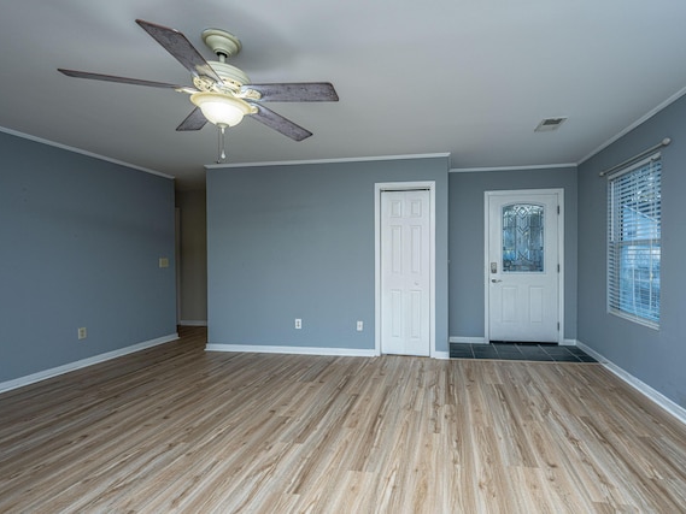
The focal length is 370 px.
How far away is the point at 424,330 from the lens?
4.54 m

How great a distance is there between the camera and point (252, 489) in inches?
78.4

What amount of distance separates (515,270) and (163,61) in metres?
4.76

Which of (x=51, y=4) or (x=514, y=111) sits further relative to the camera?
(x=514, y=111)

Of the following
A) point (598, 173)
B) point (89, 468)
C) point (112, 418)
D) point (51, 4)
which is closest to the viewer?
point (51, 4)

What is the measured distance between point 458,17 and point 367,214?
9.38 ft

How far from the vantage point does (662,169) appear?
9.96ft

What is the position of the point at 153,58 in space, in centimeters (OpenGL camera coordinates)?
(-115, 120, -224)

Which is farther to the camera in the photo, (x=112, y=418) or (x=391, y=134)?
(x=391, y=134)

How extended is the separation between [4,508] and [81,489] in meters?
0.32

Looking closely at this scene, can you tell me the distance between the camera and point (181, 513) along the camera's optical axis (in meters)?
1.80

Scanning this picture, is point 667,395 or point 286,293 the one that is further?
point 286,293

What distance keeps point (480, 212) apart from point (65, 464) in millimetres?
5082

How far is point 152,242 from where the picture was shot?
5233 mm

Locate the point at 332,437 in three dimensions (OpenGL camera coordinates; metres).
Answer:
(-0.08, -1.24, -2.55)

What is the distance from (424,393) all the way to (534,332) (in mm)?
2600

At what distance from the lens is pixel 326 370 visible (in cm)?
406

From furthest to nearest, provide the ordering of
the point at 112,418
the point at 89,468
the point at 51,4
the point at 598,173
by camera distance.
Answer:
the point at 598,173 > the point at 112,418 > the point at 89,468 > the point at 51,4

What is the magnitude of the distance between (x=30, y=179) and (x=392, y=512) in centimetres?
435

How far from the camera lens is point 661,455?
229 cm

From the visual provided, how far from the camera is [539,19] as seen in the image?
189 cm

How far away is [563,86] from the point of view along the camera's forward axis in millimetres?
2622

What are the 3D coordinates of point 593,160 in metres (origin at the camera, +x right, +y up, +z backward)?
(2.95, 1.14, -4.42)
